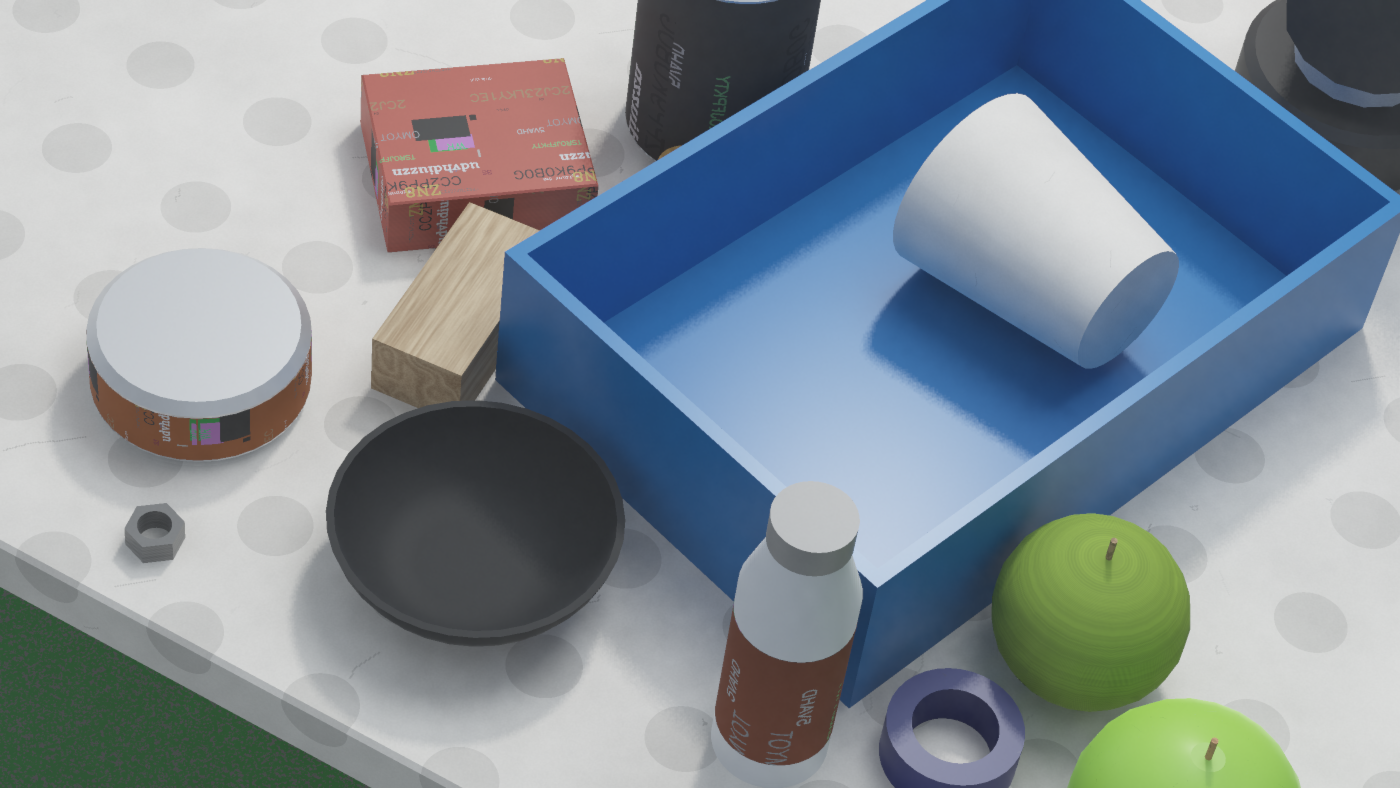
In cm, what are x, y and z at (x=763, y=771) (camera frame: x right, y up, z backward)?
(2.3, -13.5, -113.8)

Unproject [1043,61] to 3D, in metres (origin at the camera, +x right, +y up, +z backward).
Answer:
(0.148, 0.144, -1.380)

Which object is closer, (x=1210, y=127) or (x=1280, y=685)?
(x=1280, y=685)

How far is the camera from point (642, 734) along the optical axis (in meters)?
1.16

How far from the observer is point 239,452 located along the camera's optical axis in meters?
1.21

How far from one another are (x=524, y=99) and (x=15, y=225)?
0.21 m

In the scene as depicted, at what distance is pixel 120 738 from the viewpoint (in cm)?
203.8

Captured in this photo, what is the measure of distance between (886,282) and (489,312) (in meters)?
0.17

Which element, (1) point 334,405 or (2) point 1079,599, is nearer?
(2) point 1079,599

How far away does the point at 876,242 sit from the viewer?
1.32 metres

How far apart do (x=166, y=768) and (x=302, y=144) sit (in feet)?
2.62

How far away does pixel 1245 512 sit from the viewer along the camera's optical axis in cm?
124.9

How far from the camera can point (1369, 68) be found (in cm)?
132.0

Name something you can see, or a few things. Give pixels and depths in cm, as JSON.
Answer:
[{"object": "bottle", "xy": [789, 639], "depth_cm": 107.6}, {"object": "nut", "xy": [154, 520], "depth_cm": 118.9}]

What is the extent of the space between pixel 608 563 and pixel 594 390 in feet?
0.24

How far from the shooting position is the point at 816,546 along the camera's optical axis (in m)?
1.05

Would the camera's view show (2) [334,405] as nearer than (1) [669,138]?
Yes

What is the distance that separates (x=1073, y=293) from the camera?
4.040 ft
